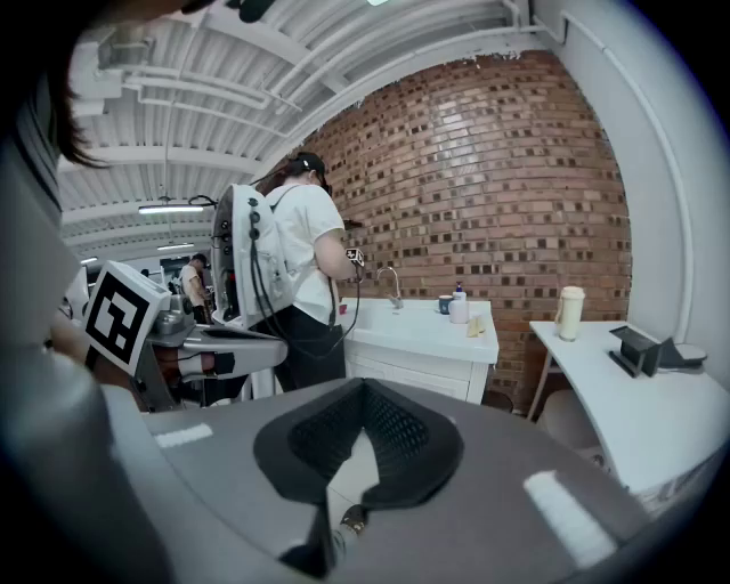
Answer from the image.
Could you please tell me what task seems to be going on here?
Someone wearing a backpack with cables appears to be standing at a sink, perhaps doing a washing or cleaning task.
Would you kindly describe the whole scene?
This is a wide, fisheye view of an indoor space with a brick wall and exposed pipes along the ceiling. A person in a dark cap stands by a basin with a curved tap, and a table with a tall bottle on it is off to the right. A black-and-white square marker is on the left, and part of the gripper fills the bottom of the view.
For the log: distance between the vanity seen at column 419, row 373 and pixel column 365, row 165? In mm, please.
Best guess: 1308 mm.
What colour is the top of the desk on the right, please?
It is white.
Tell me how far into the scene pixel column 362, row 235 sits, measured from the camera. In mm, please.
Pixel column 362, row 235 sits about 1183 mm away.
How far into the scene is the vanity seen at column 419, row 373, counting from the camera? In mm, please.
I'd estimate 576 mm.
